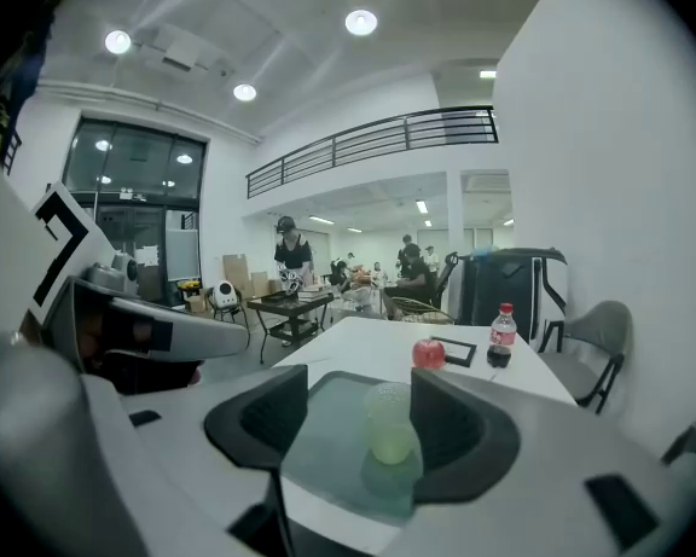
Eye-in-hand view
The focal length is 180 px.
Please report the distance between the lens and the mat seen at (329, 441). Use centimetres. about 22.1 centimetres
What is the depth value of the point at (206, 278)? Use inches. about 166.9 inches
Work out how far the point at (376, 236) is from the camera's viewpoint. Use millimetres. about 6840 millimetres
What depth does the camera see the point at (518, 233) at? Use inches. about 69.2 inches
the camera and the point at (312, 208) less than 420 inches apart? yes
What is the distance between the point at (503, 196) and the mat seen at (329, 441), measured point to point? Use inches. about 187.1 inches
